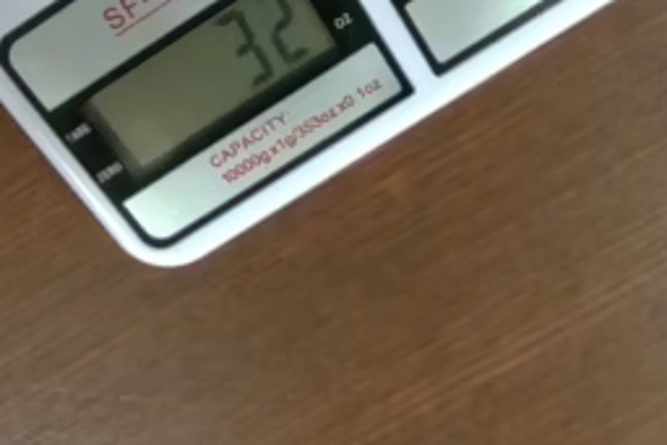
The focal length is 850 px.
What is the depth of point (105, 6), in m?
0.17
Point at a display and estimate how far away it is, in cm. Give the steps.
Location: (261, 40)
Endpoints: (111, 140), (315, 9)
Apparent size = sqrt((315 - 111)^2 + (140 - 9)^2) = 242 px
Real size: about 5.1 cm
Depth = focal length * real size / apparent size = 850 * 5.1 / 242 = 17.9 cm
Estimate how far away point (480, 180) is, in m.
0.21
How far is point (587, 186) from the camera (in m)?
0.21
